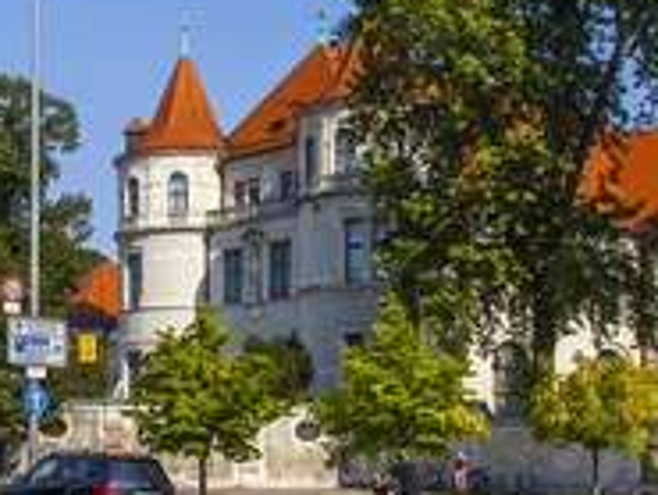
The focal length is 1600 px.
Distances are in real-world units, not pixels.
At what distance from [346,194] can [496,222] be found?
25714 mm

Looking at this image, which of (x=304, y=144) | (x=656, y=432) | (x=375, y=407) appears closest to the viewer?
(x=375, y=407)

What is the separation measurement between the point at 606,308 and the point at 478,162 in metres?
4.67

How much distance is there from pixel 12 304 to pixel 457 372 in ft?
31.9

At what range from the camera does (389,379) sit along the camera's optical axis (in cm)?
3457

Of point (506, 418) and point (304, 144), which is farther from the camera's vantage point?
point (304, 144)

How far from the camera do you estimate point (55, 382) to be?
61.6 m

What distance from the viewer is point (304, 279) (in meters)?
66.5

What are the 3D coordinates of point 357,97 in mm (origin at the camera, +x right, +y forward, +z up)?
(711, 42704, 3946)

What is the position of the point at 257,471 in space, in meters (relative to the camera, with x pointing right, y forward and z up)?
(-2.54, 56.64, -7.88)

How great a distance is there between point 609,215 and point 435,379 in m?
7.47

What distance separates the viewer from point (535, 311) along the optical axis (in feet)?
134

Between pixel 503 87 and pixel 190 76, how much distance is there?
37.3 meters

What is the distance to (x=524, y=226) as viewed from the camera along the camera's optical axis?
129 ft

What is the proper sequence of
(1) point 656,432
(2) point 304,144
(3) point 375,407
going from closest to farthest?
(3) point 375,407, (1) point 656,432, (2) point 304,144

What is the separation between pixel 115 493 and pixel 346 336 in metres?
37.1

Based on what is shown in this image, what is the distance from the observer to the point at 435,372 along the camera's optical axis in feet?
114

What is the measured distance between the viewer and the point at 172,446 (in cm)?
3892

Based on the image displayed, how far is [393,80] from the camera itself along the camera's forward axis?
41473 millimetres

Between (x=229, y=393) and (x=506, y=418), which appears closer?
(x=229, y=393)

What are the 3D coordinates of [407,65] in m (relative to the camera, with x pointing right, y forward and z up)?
(1.89, 40.38, 4.51)

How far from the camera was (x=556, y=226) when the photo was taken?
39.3 m
